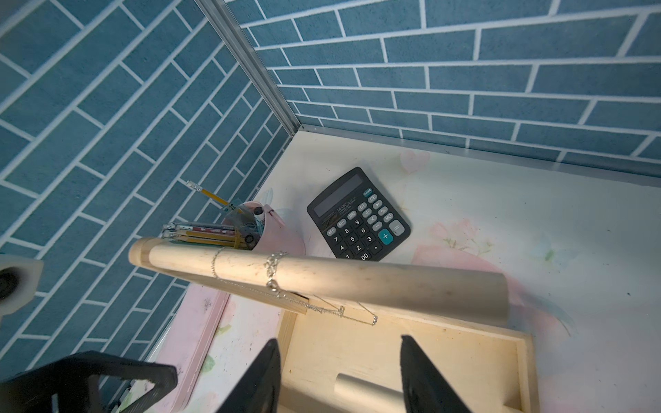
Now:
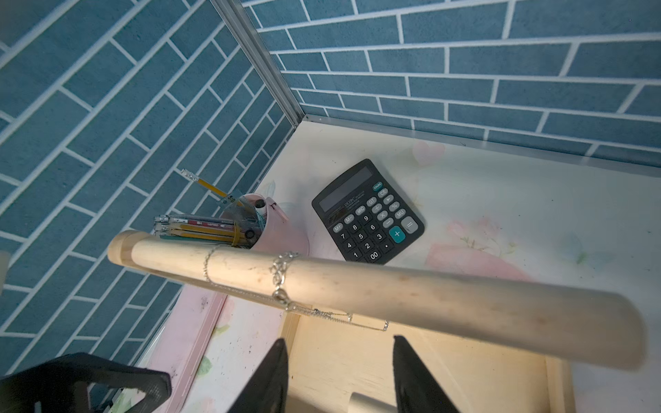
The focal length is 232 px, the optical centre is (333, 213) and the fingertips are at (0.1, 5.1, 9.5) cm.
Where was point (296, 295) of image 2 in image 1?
[284, 284]
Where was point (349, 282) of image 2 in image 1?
[323, 272]
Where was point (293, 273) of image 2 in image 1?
[282, 267]
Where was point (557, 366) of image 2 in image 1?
[523, 351]
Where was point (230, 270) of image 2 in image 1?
[232, 267]
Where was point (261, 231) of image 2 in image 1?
[260, 236]
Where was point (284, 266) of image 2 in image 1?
[275, 262]
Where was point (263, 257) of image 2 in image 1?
[259, 256]
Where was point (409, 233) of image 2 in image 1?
[396, 235]
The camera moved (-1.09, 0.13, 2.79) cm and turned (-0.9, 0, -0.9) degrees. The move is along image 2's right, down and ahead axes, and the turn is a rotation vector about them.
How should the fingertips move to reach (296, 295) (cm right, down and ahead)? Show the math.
Same point in image 1: (284, 284)
Lens distortion: small
Corrected for the turn = (284, 284) rotated by (0.9, 0, 0.9) degrees = (283, 279)
Parallax in y = 279 - 295 = -16 px
Pixels from centre = 279 - 213 = 66 px
Depth = (focal length · move down - pixels from centre · move ahead) / parallax = (232 · 0.13 - 66 · 2.79) / (-16) = (30.16 - 184.14) / (-16) = -153.98 / (-16) = 9.6 cm
Right of the camera ≈ -1.5 cm
Down from the camera ≈ 3.2 cm
From the fingertips = (right, down, depth) - fingertips = (-1.5, 3.2, 9.6) - (0.1, 5.1, 9.5) = (-1.6, -1.9, 0.1) cm
If I closed now, would that point be between the fingertips? maybe
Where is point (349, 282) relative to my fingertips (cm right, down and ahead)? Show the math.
Same point in image 1: (323, 272)
Lens distortion: small
Corrected for the turn = (323, 272) rotated by (0.9, 0, 0.9) degrees = (322, 268)
Parallax in x = 322 - 349 = -27 px
Pixels from centre = 322 - 333 = -11 px
Depth = (focal length · move right - pixels from centre · move ahead) / parallax = (232 · (-1.09) - (-11) · 2.79) / (-27) = (-252.88 - (-30.69)) / (-27) = -222.19 / (-27) = 8.2 cm
Right of the camera = (x - centre x) · depth / focal length = (349 - 333) · 8.2 / 232 = 0.6 cm
Down from the camera = (y - centre y) · depth / focal length = (282 - 213) · 8.2 / 232 = 2.4 cm
From the fingertips = (right, down, depth) - fingertips = (0.6, 2.4, 8.2) - (0.1, 5.1, 9.5) = (0.5, -2.7, -1.3) cm
If I closed now, would that point be between the fingertips? no
